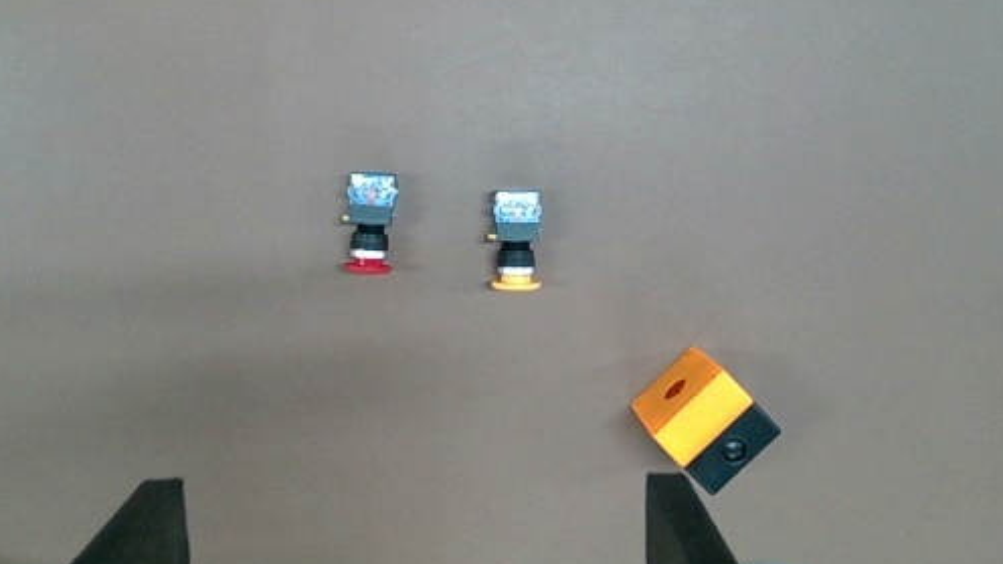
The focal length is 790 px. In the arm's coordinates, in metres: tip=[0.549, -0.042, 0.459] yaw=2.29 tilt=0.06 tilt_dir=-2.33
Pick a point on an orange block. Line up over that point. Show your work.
Orange block: at (694, 399)
Going straight down, the gripper lands at: (452, 248)
Gap right in the picture ≈ 0.175 m
Gap up in the picture ≈ -0.105 m
Picture right, in the arm's axes = (cos(yaw), sin(yaw)) = (cos(2.29), sin(2.29)) = (-0.659, 0.752)
Picture up, in the arm's axes = (-sin(yaw), cos(yaw)) = (-0.752, -0.659)
Move = gap right × picture right + gap up × picture up = 0.175 × (-0.659, 0.752) + (-0.105) × (-0.752, -0.659) = (-0.036, 0.201) m
Goal = tip + move = (0.549, -0.042) + (-0.036, 0.201) = (0.513, 0.159) m
Distance to move = √((-0.036)² + 0.201²) = 0.204 m
Lined up before moving (within 0.02 m)? 0.204 ≥ 0.02, so no
